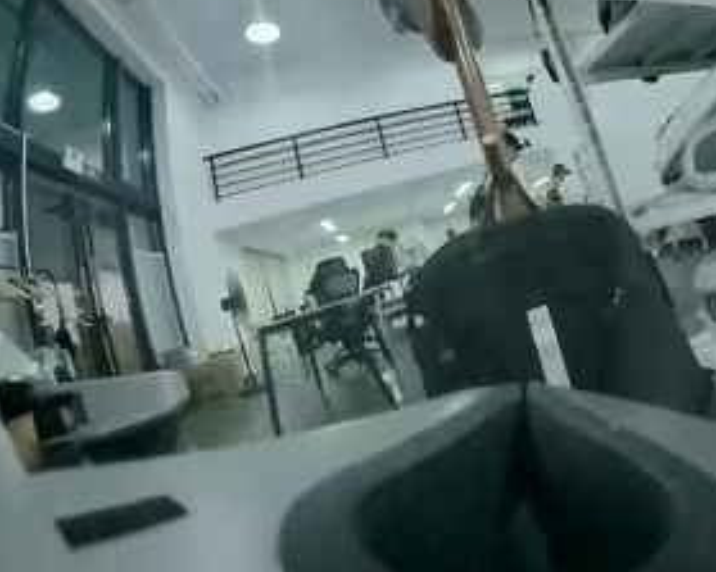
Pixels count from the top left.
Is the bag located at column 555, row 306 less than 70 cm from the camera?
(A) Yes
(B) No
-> A
